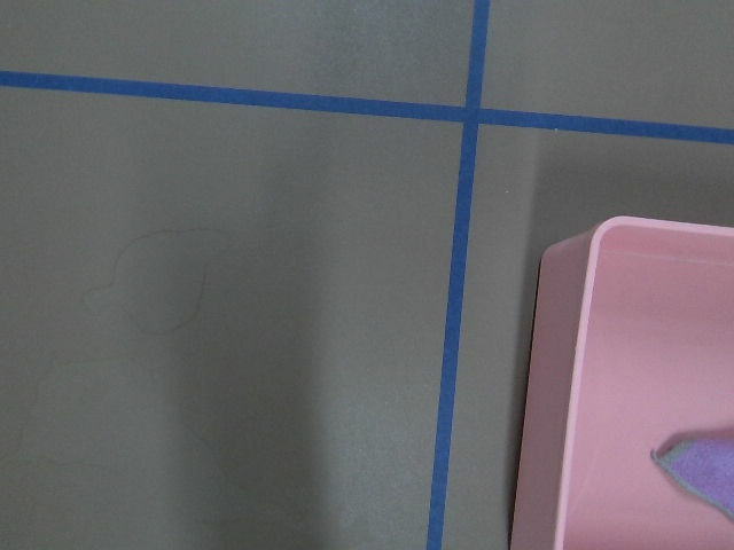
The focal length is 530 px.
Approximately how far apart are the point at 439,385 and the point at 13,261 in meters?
0.299

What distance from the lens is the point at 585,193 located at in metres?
0.352

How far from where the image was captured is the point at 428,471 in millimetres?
356

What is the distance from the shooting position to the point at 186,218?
0.355 metres

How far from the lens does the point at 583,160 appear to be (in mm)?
352

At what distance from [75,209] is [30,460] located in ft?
0.570

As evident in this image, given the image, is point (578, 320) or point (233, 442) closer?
point (578, 320)

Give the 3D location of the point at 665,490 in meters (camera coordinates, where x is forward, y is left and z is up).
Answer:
(0.353, -0.198, -0.145)

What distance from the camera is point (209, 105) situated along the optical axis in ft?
1.159

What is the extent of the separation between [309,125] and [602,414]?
27.4 centimetres

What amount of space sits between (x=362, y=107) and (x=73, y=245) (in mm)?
215

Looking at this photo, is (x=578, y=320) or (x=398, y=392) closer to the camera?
(x=578, y=320)

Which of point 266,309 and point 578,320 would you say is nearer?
point 578,320

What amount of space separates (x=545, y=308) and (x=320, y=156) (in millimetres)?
175

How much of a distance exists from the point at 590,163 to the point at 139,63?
0.307 meters

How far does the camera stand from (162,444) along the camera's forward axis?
35.8 cm

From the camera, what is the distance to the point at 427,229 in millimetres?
354

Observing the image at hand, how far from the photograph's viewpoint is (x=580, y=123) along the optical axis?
351 millimetres

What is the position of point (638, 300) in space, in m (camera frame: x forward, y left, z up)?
(0.351, -0.179, -0.018)

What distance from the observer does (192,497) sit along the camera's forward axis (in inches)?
14.11

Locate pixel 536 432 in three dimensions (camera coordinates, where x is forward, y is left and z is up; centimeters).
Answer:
(31.6, -10.0, -9.5)
